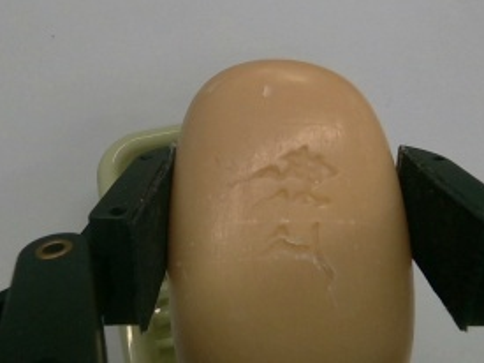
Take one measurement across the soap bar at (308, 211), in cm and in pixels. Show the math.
Real span ≈ 5.2 cm
Edge pixels: (171, 211), (403, 211)
Span in pixels = 403 − 171 = 232 px
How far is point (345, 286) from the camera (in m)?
0.074
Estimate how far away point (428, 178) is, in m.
0.083
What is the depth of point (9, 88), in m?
0.210
